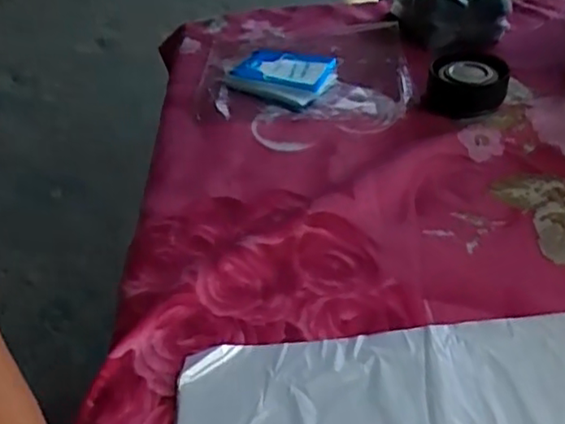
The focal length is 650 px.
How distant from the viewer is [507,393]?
13.90 inches

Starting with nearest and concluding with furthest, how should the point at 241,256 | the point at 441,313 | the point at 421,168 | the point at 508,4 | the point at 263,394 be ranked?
1. the point at 263,394
2. the point at 441,313
3. the point at 241,256
4. the point at 421,168
5. the point at 508,4

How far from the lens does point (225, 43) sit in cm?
67.6

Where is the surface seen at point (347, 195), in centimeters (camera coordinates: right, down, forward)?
(4.8, -1.2, 47.5)

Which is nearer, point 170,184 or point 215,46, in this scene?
point 170,184

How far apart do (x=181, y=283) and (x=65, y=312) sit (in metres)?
0.769

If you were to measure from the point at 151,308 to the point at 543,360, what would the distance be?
23.7 cm

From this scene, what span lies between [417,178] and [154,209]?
0.663 ft

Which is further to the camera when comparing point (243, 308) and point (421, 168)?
point (421, 168)

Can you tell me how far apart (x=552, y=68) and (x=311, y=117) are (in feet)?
0.739

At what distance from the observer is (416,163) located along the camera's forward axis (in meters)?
0.500

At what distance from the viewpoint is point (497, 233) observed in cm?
44.6

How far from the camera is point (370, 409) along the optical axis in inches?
13.74

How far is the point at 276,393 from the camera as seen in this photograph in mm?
362

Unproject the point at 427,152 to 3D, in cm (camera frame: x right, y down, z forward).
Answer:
(11.3, -4.6, 50.6)

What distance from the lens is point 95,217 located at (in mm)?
1395

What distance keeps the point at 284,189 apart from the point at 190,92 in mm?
172

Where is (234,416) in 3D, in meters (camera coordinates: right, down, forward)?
(-0.026, 0.110, 0.348)

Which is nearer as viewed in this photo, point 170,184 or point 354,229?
point 354,229

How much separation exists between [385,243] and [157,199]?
7.27 inches

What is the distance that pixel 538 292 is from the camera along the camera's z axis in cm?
40.3

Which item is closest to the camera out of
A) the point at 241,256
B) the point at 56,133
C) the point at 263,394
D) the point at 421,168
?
the point at 263,394

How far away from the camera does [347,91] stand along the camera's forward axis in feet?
1.932
